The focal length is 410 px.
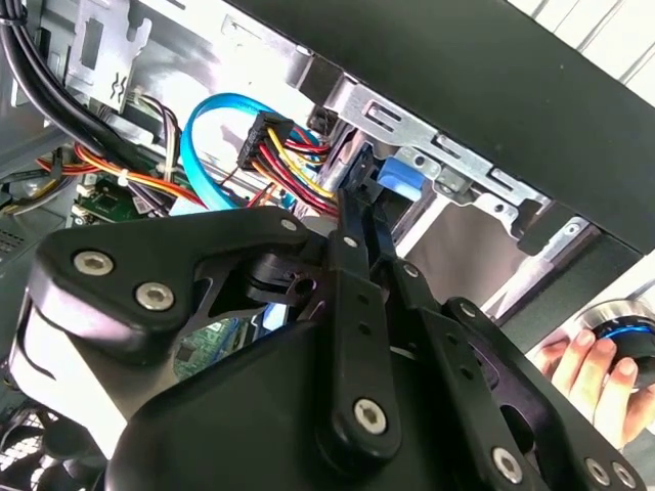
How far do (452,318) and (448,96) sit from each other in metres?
0.06

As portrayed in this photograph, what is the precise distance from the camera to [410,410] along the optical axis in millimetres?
78

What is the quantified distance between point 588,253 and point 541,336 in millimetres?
40

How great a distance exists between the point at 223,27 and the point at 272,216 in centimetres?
5.5

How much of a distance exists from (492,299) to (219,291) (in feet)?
0.37

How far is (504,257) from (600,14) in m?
0.20

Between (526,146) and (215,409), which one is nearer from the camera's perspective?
(215,409)

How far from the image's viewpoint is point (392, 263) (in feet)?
0.41

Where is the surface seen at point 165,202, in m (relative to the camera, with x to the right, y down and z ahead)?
(-0.100, -0.025, 0.250)

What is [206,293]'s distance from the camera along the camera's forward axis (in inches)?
3.68

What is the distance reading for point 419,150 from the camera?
5.45 inches

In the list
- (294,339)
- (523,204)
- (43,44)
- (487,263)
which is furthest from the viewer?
(43,44)

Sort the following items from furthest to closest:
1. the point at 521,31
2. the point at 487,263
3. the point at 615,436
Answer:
the point at 615,436 → the point at 487,263 → the point at 521,31

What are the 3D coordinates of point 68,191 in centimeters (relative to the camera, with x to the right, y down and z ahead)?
(-21.3, -4.2, 33.1)

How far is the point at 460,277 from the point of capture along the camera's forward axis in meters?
0.23

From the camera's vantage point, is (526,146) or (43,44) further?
(43,44)

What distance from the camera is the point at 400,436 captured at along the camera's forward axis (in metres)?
0.06

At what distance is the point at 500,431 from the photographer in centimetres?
7.3

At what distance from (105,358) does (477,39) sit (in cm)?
11.3

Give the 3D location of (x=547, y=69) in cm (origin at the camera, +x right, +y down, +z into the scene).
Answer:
(6.0, -4.7, 10.9)

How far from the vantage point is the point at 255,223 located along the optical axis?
10.3 cm

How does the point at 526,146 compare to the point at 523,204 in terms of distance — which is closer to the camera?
the point at 526,146

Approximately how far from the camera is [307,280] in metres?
0.11
